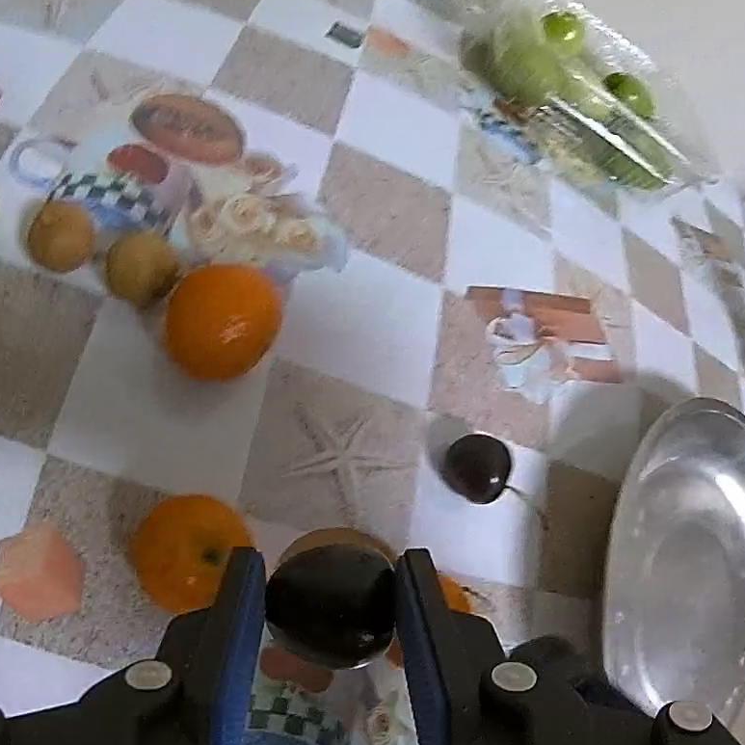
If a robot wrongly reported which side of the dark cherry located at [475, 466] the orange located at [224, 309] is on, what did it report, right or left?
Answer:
Right
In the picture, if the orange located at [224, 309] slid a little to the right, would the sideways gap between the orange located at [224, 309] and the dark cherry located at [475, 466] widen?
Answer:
No
